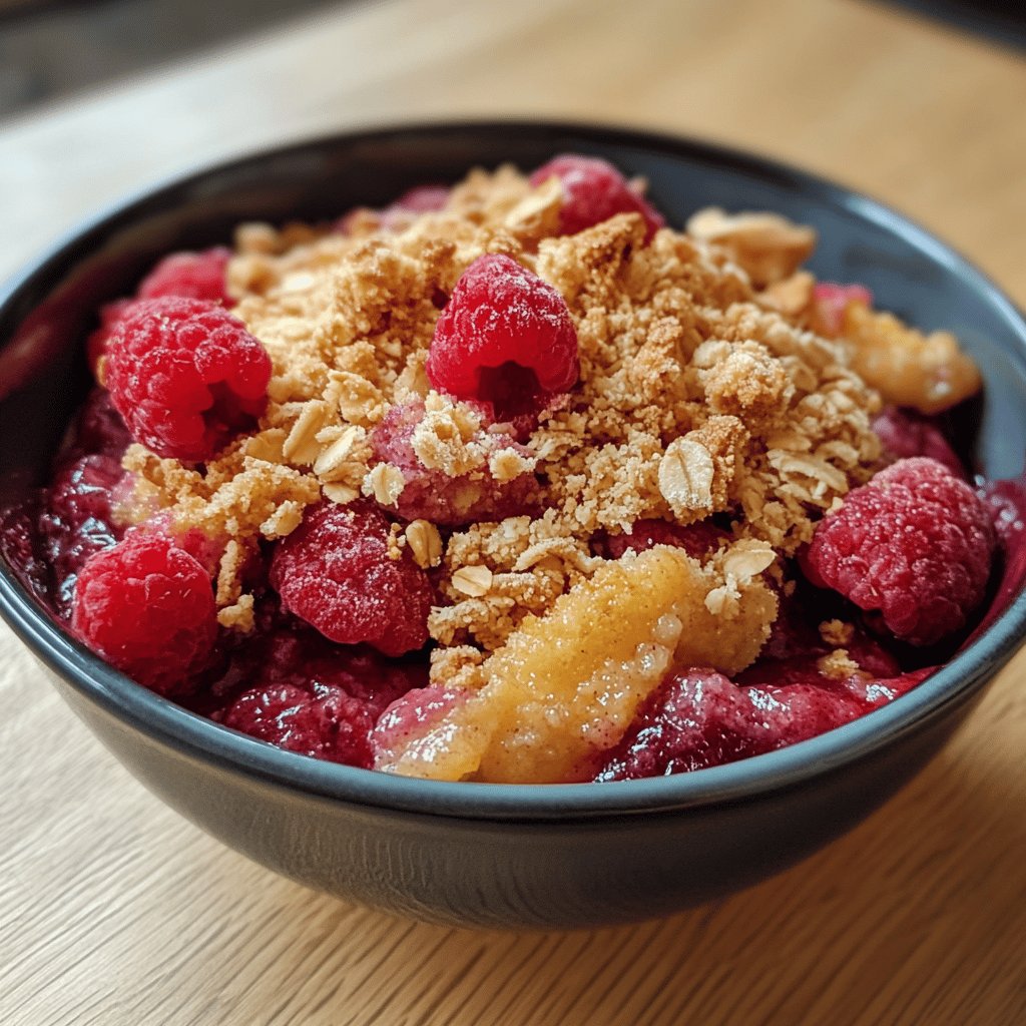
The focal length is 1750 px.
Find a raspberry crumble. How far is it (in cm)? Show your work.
Pixel: (517, 485)
Edges: (7, 514), (1020, 500)
Apparent size = √((1020 − 7)² + (514 − 500)²) = 1013 px
Real size ≈ 12.8 cm
Depth = focal length × real size ÷ apparent size = 1750 × 12.8 ÷ 1013 = 22.1 cm
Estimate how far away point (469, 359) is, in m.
0.218
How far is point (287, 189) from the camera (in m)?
0.291
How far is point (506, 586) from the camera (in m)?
0.214
